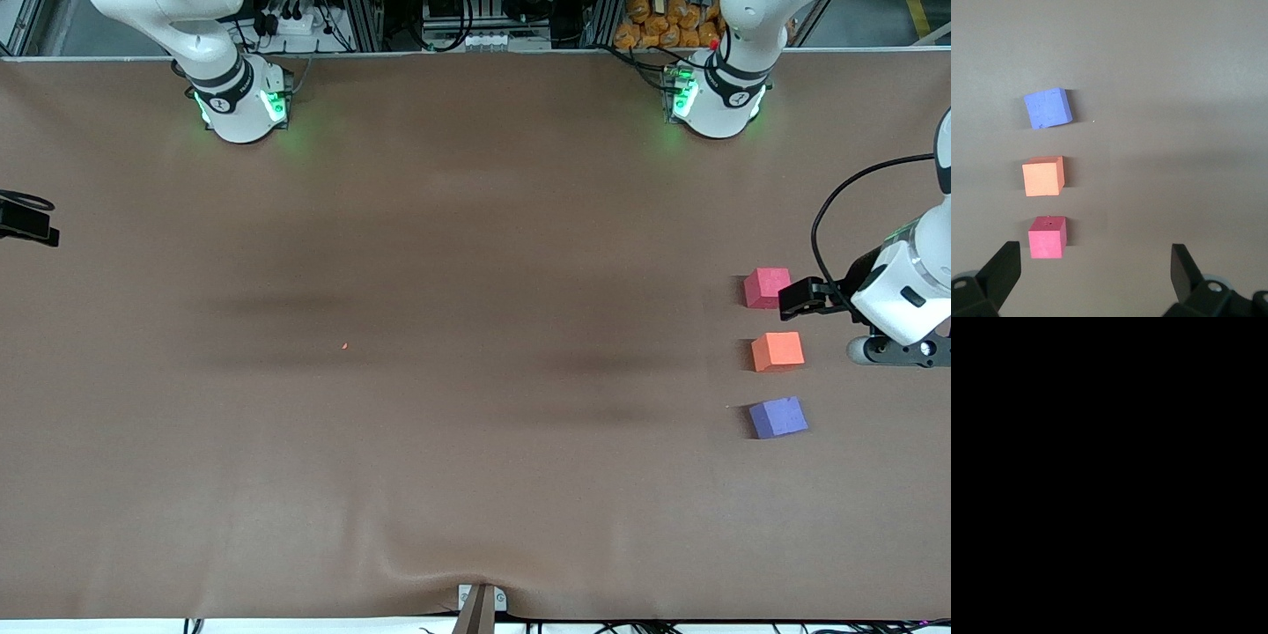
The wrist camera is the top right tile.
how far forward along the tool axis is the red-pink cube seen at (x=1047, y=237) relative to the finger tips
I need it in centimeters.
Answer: Something like 31.0 centimeters.
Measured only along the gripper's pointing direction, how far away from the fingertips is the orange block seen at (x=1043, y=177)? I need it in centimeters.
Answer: Around 28.7 centimeters forward.
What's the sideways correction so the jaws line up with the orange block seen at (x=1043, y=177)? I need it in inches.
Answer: I'd say 4.4 inches to the left.
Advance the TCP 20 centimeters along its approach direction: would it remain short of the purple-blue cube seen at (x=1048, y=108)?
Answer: Yes
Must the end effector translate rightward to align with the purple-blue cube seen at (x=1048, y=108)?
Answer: No
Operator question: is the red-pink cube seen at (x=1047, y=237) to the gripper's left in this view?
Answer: Yes
